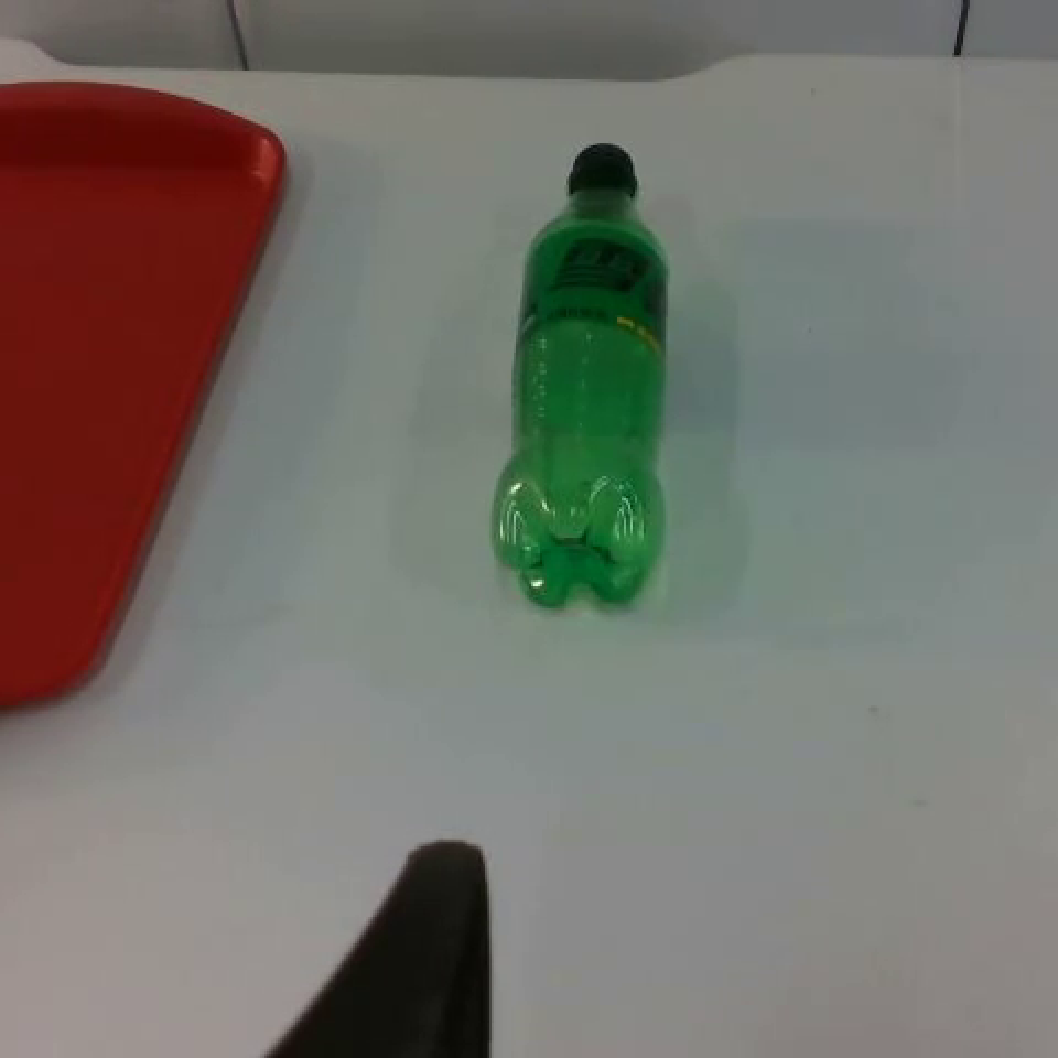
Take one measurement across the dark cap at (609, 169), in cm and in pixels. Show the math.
Real span ≈ 2.6 cm
Edge pixels: (574, 168), (634, 170)
Span in pixels = sqrt((634 - 574)^2 + (170 - 168)^2) = 60 px
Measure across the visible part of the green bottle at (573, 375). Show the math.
Real span ≈ 5.6 cm
Edge pixels: (514, 374), (662, 377)
Span in pixels = sqrt((662 - 514)^2 + (377 - 374)^2) = 148 px
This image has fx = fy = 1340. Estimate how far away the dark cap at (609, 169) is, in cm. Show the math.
Distance = focal length * real span / span in pixels = 1340 * 2.6 / 60 = 58.1 cm
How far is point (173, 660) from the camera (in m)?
0.49
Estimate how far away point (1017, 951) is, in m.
0.40
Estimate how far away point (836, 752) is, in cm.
44.3
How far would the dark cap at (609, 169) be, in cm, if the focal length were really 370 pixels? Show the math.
Distance = focal length * real span / span in pixels = 370 * 2.6 / 60 = 16.0 cm
